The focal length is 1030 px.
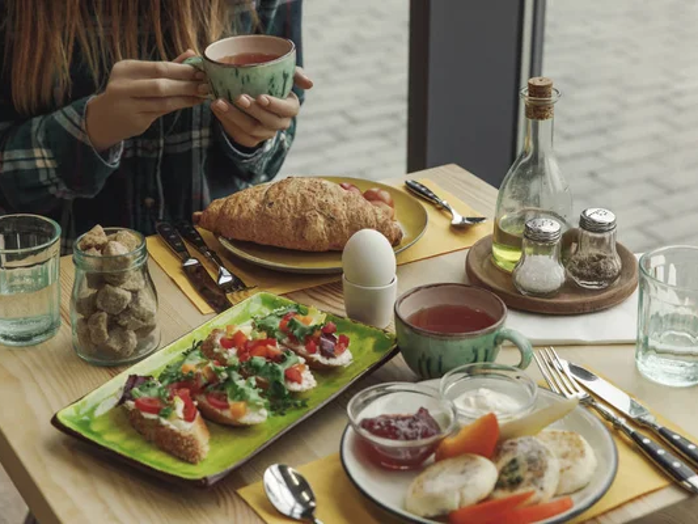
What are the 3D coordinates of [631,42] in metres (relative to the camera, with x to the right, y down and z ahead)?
(0.71, -0.55, 2.60)

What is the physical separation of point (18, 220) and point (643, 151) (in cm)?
182

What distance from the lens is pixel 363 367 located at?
1.23 meters

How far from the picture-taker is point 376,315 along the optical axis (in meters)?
1.35

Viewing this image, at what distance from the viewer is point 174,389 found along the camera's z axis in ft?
3.75

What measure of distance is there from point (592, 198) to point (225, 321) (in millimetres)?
1742

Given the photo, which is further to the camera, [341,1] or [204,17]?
[341,1]

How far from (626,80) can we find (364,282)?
1.59 metres

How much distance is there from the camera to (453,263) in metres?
1.52

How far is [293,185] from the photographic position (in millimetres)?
1570

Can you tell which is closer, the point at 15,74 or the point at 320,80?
the point at 15,74

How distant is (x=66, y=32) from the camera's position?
1.67m

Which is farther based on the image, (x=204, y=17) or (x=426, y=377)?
(x=204, y=17)

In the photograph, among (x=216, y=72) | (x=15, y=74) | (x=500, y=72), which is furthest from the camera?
(x=500, y=72)

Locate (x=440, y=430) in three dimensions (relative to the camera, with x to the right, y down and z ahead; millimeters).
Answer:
(94, 172, 1053)

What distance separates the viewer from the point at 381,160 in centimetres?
338

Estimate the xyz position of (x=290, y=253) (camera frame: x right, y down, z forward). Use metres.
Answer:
(-0.09, -0.01, 1.52)

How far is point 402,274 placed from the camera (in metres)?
1.49

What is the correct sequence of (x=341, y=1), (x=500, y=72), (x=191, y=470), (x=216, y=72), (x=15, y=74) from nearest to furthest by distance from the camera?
1. (x=191, y=470)
2. (x=216, y=72)
3. (x=15, y=74)
4. (x=500, y=72)
5. (x=341, y=1)

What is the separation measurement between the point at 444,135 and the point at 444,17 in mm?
326

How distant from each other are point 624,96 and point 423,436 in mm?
1884

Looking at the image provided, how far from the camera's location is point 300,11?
1.92 meters

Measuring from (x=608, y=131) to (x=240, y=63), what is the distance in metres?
1.60
